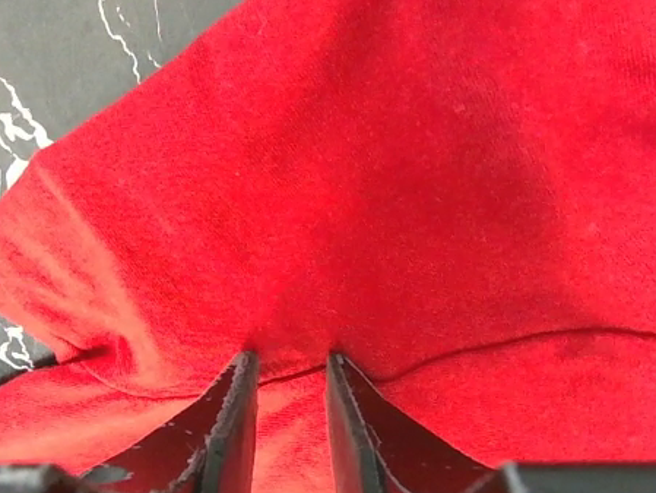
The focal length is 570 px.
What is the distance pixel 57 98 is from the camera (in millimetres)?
141

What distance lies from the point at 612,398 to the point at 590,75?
77 mm

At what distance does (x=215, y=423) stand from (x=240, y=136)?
0.064 metres

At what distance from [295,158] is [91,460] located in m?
0.115

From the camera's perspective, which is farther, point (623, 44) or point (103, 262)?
point (103, 262)

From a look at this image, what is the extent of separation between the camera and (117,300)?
14.5cm

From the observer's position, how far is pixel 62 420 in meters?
0.162

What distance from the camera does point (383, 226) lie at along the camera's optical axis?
13.4cm

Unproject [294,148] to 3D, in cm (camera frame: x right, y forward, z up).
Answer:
(-0.8, 12.9, 2.1)

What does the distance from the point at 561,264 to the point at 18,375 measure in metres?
0.163

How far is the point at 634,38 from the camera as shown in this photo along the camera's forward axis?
0.116 m

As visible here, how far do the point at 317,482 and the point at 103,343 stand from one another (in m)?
0.072

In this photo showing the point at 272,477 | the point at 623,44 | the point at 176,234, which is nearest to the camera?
the point at 623,44

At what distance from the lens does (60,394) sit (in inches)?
6.40

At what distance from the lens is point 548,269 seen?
0.133 m

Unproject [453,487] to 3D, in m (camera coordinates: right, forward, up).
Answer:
(0.015, 0.067, -0.029)

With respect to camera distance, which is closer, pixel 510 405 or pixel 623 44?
pixel 623 44

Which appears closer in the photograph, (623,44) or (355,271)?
(623,44)

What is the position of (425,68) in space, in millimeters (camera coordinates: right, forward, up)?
(20, 121, 36)

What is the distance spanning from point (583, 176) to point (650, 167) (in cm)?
1.3

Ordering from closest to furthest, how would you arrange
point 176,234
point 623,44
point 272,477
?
1. point 623,44
2. point 176,234
3. point 272,477

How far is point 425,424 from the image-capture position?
0.149 metres

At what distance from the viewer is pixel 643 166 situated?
12.4cm
